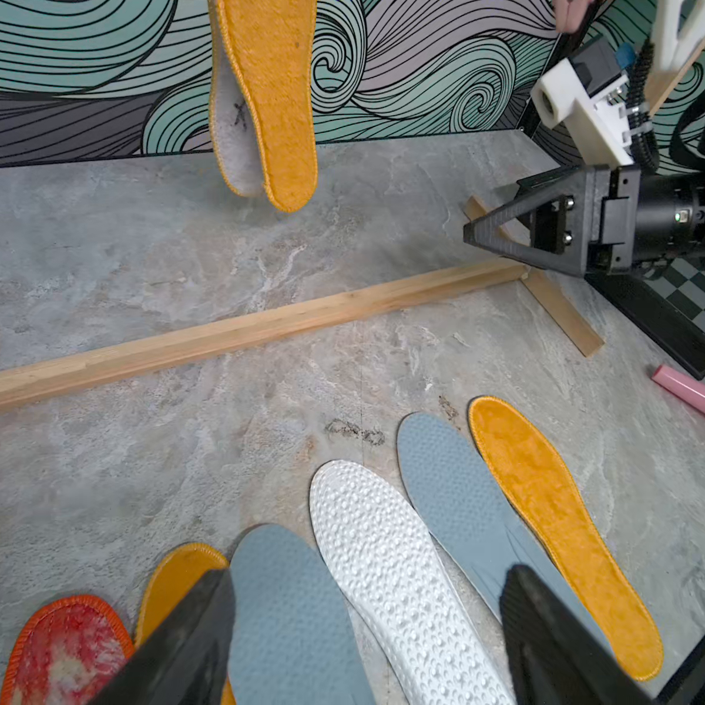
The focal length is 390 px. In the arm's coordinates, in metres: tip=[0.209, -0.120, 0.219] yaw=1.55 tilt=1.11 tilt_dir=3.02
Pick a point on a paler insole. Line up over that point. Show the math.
Paler insole: pixel (370, 532)
Going straight down, the gripper lands at: (302, 635)
Error right in the picture ~ 0.048 m
Error up in the picture ~ 0.065 m
Picture right, in the arm's axes = (cos(yaw), sin(yaw)) = (cos(1.55), sin(1.55)) = (0.021, 1.000)
Picture up, in the arm's axes = (-sin(yaw), cos(yaw)) = (-1.000, 0.021)
Move = error right * picture right + error up * picture up = 0.048 * (0.021, 1.000) + 0.065 * (-1.000, 0.021) = (-0.064, 0.049) m
Target = tip + move = (0.209, -0.120) + (-0.064, 0.049) = (0.145, -0.071) m
Length of the move = sqrt((-0.064)**2 + 0.049**2) = 0.081 m
Lined up already (within 0.02 m)? 0.081 >= 0.02, so no
